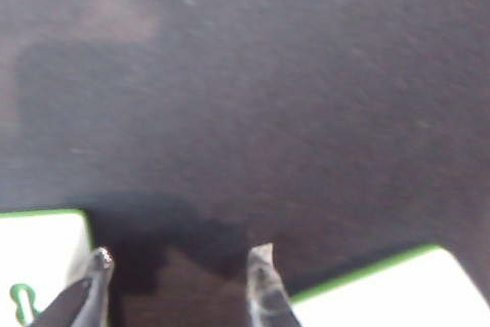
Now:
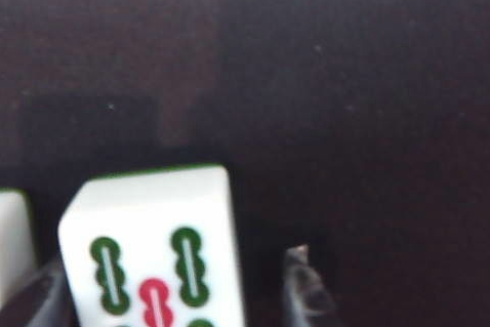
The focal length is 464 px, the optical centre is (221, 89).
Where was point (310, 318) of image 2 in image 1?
on the gripper
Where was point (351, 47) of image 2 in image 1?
out of view
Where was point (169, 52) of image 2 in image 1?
out of view
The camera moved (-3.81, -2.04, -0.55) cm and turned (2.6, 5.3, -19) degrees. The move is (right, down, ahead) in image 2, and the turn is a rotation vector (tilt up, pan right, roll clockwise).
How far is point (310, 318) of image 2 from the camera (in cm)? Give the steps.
Match in image 1: it moves with the camera, so can't triangulate
Depth ≈ 7.8 cm
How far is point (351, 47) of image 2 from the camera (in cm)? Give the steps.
Match in image 1: out of view, so can't triangulate
Depth ≈ 10.1 cm
